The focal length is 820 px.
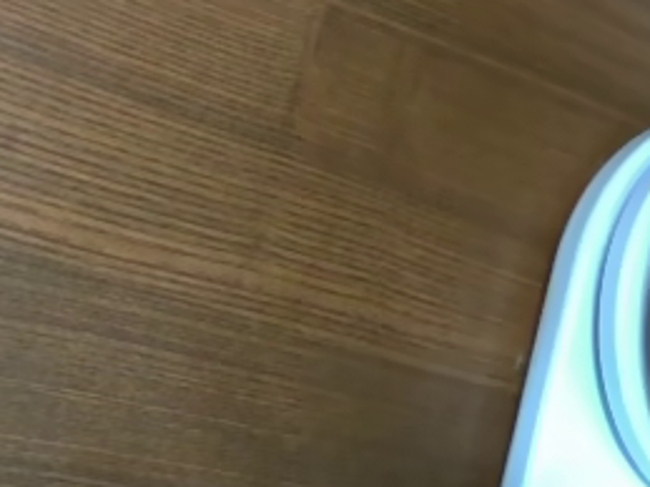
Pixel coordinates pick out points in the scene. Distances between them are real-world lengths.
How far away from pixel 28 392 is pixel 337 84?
0.13 meters

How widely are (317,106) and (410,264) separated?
5.8 centimetres

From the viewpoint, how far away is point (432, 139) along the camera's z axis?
0.27 metres

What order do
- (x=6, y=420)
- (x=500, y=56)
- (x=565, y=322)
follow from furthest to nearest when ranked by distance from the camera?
1. (x=500, y=56)
2. (x=565, y=322)
3. (x=6, y=420)

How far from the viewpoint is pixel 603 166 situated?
299mm

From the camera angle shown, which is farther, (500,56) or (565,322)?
(500,56)

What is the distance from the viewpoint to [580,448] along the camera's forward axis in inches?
10.25

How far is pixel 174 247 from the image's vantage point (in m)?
0.23

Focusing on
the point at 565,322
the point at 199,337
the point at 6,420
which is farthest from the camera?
the point at 565,322

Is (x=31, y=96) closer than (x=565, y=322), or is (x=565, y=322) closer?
(x=31, y=96)

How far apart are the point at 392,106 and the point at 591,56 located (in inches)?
3.30

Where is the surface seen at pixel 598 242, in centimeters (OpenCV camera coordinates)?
(8.9, 0.0, 26.9)

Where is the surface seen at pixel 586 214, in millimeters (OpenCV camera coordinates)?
(87, -9, 275)

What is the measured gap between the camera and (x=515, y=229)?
0.926ft

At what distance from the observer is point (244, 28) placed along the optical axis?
0.25 m

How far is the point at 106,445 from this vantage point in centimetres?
22.3

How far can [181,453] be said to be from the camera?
23.2 cm

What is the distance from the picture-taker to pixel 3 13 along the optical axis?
0.22 m

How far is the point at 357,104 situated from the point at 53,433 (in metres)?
0.14

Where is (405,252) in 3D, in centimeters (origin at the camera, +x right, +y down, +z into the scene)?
(2.6, 0.3, 26.5)

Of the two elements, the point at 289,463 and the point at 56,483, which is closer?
the point at 56,483

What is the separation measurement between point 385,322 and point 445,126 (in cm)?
6.8

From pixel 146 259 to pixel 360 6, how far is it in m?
0.10
